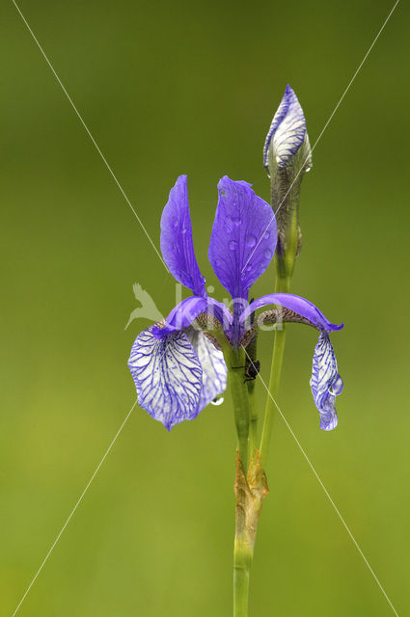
the siberian iris flower located at (194, 345) z-depth = 11.0 inches
range the siberian iris flower located at (194, 345) to the purple iris petal located at (241, 237) = 1.4 inches
camera depth of the purple iris petal located at (241, 237) = 11.1 inches
depth of pixel (282, 149) = 11.7 inches
viewer distance to pixel (172, 412) = 10.5 inches
